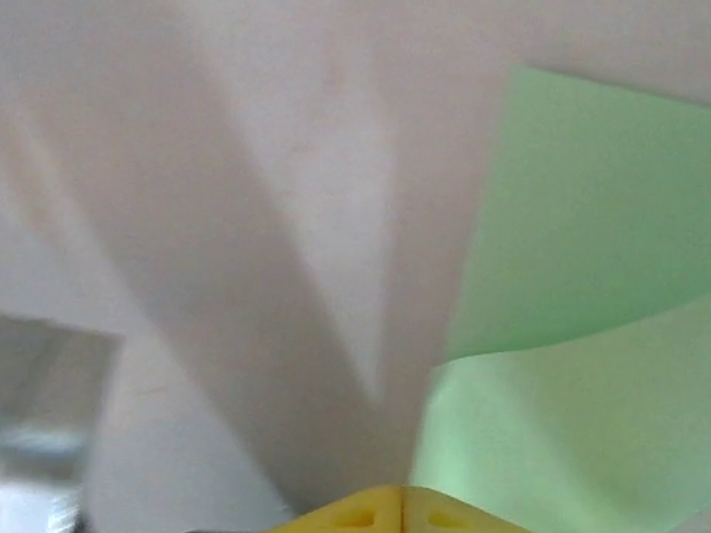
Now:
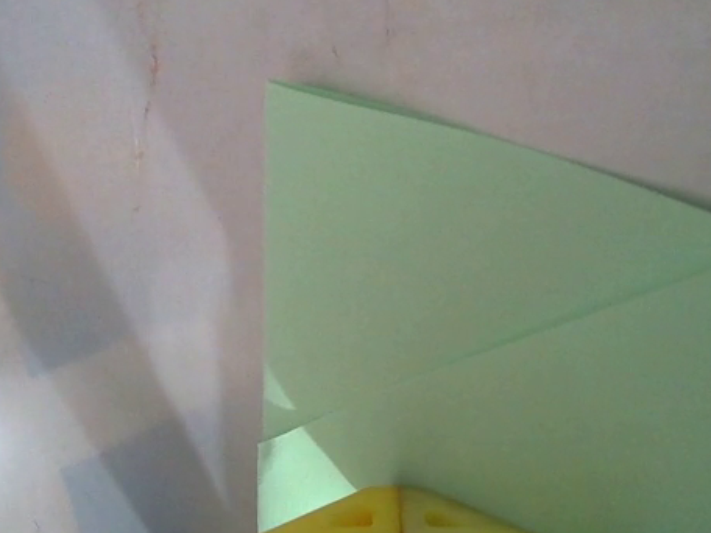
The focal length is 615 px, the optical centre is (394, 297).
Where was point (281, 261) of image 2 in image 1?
[439, 232]
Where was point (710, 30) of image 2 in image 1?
out of view
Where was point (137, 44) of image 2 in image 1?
[321, 63]
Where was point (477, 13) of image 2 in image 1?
[642, 66]
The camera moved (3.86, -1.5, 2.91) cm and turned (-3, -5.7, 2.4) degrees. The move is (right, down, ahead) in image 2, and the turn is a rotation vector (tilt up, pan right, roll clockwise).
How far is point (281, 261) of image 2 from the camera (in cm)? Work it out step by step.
Match in image 1: (439, 232)
Lens distortion: small
Corrected for the turn = (439, 232) rotated by (3, 5.7, -2.4) degrees = (498, 195)
Disparity in x = 498 - 281 = 217 px
Pixels from centre = 498 - 394 = 104 px
Depth = (focal length * move right - pixels from centre * move ahead) / disparity = (615 * 3.86 - 104 * 2.91) / 217 = (2373.9 - 302.64) / 217 = 2071.26 / 217 = 9.5 cm
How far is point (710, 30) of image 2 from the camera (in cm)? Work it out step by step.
Match in image 1: out of view, so can't triangulate
Depth ~ 4.9 cm
